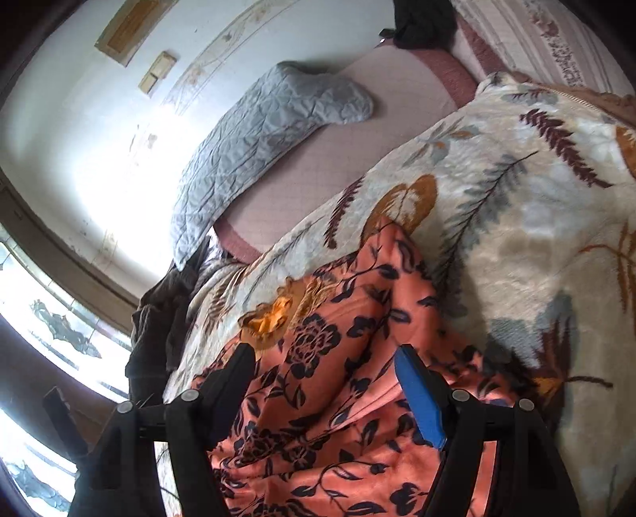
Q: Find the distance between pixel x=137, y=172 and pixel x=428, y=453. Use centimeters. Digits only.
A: 117.5
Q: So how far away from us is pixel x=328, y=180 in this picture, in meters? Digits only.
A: 0.512
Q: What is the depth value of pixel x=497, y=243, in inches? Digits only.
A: 7.3
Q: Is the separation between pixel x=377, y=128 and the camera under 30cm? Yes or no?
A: no
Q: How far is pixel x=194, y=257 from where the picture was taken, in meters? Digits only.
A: 0.755
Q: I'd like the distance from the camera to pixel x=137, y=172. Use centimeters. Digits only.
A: 72.2
